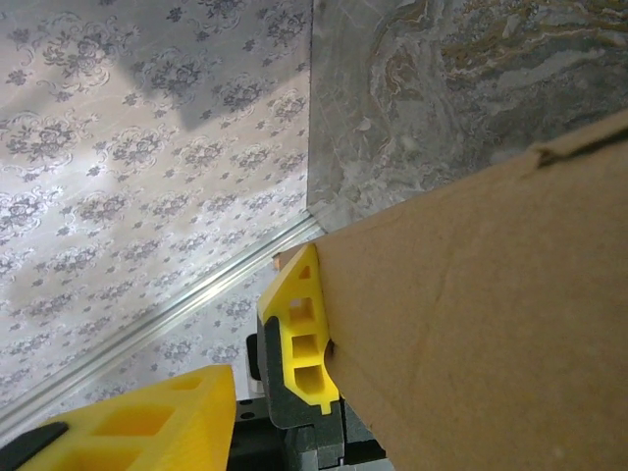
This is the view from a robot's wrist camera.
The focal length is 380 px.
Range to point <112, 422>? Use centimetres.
6.7
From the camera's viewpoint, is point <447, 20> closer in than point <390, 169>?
Yes.
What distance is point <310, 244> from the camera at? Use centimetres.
16.1
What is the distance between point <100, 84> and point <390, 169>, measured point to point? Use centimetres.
30.5
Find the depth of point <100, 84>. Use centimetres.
32.4
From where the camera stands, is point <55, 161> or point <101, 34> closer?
point <101, 34>
